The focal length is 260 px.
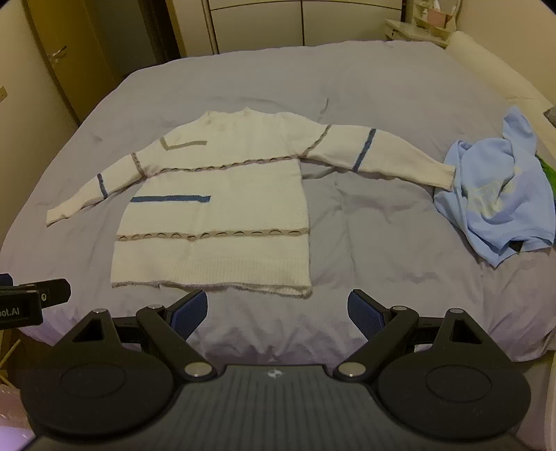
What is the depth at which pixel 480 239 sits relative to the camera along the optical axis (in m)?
0.457

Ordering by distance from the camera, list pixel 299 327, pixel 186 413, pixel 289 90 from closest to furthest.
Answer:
pixel 186 413, pixel 299 327, pixel 289 90

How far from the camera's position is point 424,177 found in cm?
57.0

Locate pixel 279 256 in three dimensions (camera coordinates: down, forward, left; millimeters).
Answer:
(38, 511, -11)

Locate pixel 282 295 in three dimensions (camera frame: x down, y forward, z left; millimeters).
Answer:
(108, 477, -15)

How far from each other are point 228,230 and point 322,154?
318 millimetres

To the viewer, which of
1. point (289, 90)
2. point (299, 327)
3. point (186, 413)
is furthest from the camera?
point (289, 90)

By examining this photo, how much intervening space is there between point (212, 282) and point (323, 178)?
0.367m

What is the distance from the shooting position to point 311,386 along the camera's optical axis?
0.052m

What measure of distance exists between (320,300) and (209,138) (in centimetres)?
57.8

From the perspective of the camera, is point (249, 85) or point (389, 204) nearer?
point (389, 204)

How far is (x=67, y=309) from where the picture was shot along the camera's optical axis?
0.484 meters

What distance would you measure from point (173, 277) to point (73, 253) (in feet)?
1.158

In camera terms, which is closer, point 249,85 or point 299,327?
point 299,327

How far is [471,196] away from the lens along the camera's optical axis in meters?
0.488

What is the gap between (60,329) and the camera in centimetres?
46.8

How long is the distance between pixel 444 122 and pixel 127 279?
1019 mm

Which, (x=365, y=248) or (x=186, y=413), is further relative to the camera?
(x=365, y=248)

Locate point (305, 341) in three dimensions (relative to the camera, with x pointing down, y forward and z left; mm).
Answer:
(183, 431, -55)

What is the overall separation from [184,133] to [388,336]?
85.5cm

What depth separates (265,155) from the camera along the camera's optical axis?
0.673 metres

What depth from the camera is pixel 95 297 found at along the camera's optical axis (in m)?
0.493

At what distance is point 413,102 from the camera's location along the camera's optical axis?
74.6 cm
